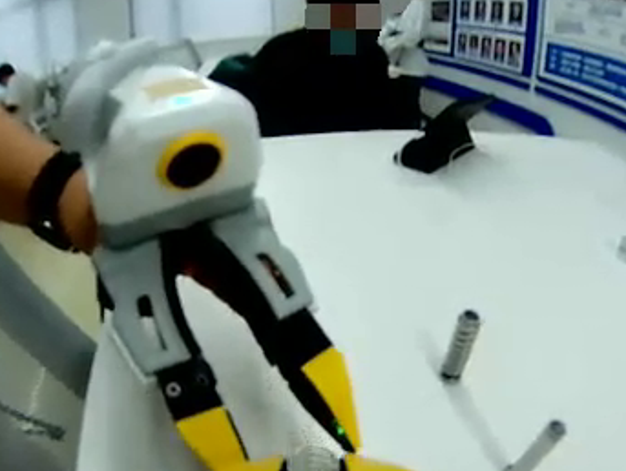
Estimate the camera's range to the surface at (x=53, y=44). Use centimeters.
That's 336 centimeters.

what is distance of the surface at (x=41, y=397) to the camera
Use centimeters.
Estimated at 109 centimeters.

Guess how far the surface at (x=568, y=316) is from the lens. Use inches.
The surface at (x=568, y=316) sits about 11 inches away.

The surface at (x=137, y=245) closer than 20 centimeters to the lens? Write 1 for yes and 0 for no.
1

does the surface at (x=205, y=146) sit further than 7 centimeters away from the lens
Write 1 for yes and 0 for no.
1

